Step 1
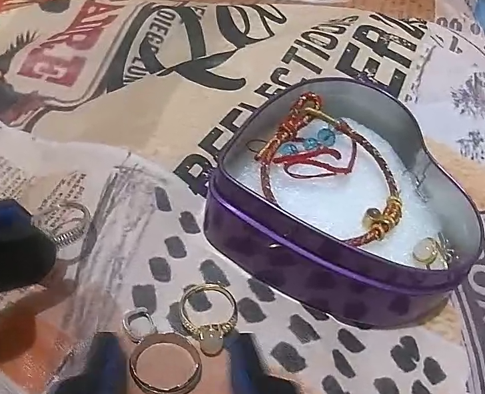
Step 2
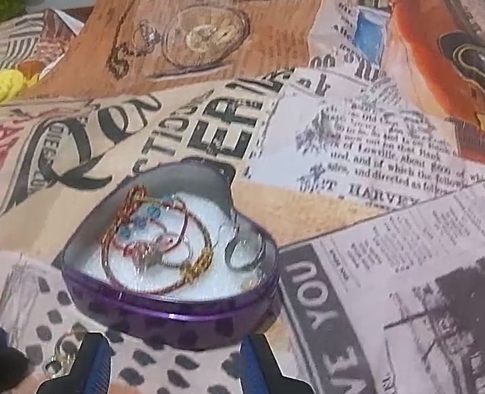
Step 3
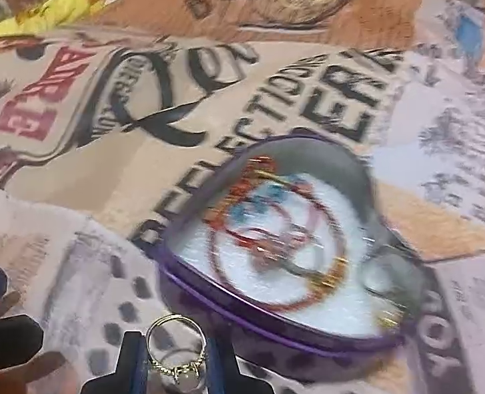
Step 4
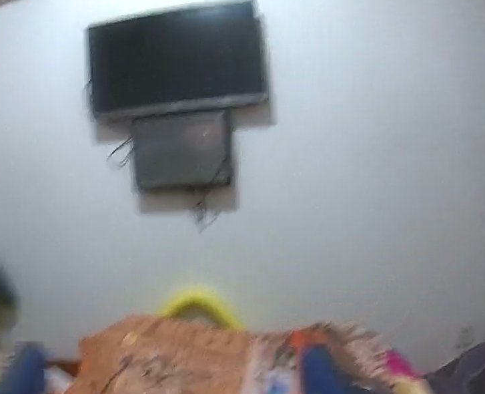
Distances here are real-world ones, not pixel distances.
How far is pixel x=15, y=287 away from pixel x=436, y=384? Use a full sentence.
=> Pixel x=436, y=384 lies at a distance from pixel x=15, y=287 of about 193.1 centimetres.
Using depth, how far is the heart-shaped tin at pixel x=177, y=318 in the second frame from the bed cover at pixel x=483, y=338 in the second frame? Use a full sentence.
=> Taking depth into account, the heart-shaped tin at pixel x=177, y=318 in the second frame and the bed cover at pixel x=483, y=338 in the second frame are 15.4 centimetres apart.
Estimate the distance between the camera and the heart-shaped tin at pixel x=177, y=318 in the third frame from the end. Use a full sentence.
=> The heart-shaped tin at pixel x=177, y=318 in the third frame from the end sits 16.8 centimetres from the camera.
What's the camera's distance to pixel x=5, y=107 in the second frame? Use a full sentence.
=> The camera sees pixel x=5, y=107 in the second frame at a depth of 49.0 centimetres.
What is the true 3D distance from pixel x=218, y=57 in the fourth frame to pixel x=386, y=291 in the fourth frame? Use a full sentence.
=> The Euclidean distance from pixel x=218, y=57 in the fourth frame to pixel x=386, y=291 in the fourth frame measures 115.9 centimetres.
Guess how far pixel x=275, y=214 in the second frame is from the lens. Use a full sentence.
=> Relative to the camera, pixel x=275, y=214 in the second frame sits at a depth of 24.8 centimetres.
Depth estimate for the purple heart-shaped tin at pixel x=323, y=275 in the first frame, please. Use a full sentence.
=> The z-distance from the camera to the purple heart-shaped tin at pixel x=323, y=275 in the first frame is 12.7 centimetres.
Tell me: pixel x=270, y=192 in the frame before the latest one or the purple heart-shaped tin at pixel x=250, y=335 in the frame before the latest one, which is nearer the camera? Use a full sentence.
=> Of pixel x=270, y=192 in the frame before the latest one and the purple heart-shaped tin at pixel x=250, y=335 in the frame before the latest one, nearest the camera position is the purple heart-shaped tin at pixel x=250, y=335 in the frame before the latest one.
